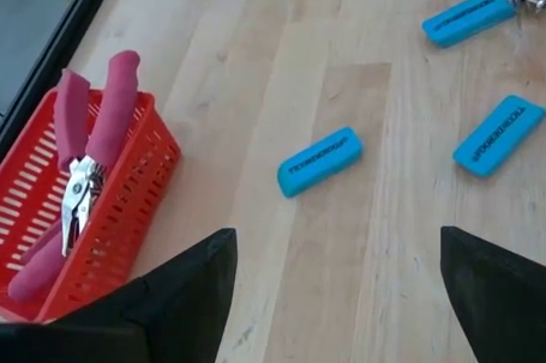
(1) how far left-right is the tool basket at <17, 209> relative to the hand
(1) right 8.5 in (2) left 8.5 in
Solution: 2
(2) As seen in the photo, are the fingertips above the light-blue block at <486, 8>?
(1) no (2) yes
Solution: 1
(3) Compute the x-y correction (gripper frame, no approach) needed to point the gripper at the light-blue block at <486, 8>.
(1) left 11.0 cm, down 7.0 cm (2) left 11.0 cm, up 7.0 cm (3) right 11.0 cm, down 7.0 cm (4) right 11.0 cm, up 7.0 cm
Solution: 4
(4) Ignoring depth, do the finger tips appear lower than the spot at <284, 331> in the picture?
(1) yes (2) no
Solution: 2
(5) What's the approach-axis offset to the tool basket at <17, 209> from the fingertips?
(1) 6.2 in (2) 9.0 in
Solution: 1
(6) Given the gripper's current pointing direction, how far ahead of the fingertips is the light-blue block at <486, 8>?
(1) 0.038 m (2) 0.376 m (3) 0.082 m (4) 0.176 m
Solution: 4
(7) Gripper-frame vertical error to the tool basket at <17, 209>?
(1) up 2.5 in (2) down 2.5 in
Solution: 2
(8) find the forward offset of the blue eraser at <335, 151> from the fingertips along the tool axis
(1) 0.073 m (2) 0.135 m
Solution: 2
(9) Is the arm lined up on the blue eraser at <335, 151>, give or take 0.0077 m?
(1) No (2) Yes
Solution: 1
